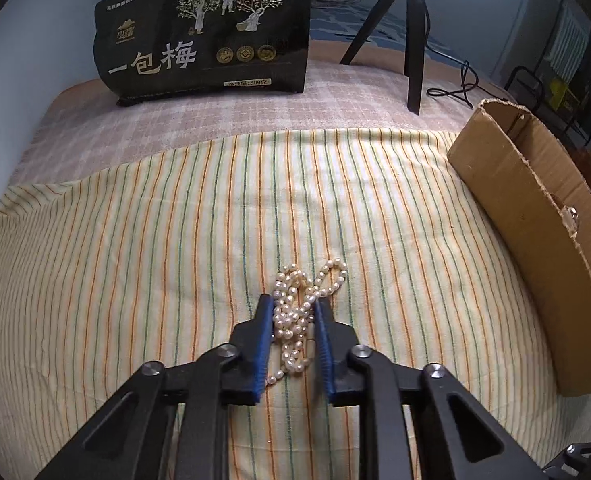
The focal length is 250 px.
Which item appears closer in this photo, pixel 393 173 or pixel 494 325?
pixel 494 325

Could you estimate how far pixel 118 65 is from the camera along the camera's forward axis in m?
0.162

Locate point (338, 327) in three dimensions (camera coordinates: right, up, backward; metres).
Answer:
(0.017, -0.035, -0.094)

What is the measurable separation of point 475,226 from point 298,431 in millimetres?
177

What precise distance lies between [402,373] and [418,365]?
0.051 m

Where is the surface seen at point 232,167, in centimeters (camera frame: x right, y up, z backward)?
(-4.2, 4.9, -15.9)

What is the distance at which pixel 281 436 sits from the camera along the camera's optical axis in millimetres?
89

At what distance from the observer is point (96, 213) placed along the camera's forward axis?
0.445ft

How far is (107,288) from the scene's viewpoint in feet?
0.377

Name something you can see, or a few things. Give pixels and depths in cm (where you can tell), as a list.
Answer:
- pearl necklace (296,309)
- striped cloth (129,268): 12.2 cm

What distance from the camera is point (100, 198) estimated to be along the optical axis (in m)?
0.141

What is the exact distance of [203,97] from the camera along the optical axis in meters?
0.205

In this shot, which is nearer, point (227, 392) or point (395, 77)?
point (227, 392)

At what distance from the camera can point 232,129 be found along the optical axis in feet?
0.592

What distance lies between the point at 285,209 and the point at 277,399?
0.340ft

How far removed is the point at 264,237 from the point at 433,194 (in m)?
0.125

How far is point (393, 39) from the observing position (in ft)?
1.473

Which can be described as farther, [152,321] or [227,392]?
[152,321]
